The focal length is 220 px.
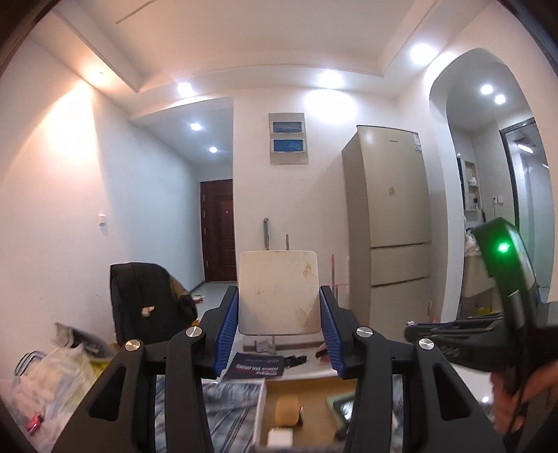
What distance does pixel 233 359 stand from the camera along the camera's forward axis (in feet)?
5.164

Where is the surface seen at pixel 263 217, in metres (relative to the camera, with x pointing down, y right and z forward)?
(-0.143, -0.123, 1.751)

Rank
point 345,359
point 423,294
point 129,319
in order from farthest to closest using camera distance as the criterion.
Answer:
point 423,294
point 129,319
point 345,359

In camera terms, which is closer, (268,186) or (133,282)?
(133,282)

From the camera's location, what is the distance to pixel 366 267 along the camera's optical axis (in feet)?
4.446

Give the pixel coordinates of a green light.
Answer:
(502, 248)

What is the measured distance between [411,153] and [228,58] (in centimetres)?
169.8

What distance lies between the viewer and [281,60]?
54.66 inches

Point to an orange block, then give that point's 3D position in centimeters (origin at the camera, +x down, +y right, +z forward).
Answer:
(288,411), at (31.1, 1.7, 28.3)

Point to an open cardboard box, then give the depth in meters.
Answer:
[262, 415], 0.305 meters

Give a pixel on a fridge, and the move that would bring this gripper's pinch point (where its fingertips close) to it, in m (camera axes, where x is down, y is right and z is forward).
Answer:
(387, 227), offset (-0.089, 0.701, 1.126)

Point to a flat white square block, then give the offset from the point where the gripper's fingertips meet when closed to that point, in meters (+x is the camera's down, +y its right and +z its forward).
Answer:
(279, 275), offset (-0.012, 0.001, -0.012)

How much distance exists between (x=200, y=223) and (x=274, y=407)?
175.07 inches

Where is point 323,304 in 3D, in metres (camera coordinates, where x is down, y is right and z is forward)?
(0.034, 0.022, 0.101)

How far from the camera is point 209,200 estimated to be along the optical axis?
4406 mm

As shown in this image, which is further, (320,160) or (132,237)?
(132,237)

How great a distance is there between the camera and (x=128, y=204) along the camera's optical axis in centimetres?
192.7

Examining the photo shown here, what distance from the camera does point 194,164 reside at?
4007 millimetres

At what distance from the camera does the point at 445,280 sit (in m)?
1.343

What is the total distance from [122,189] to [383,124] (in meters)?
2.771

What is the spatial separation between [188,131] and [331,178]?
2045 millimetres

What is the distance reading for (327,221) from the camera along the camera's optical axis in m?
1.749
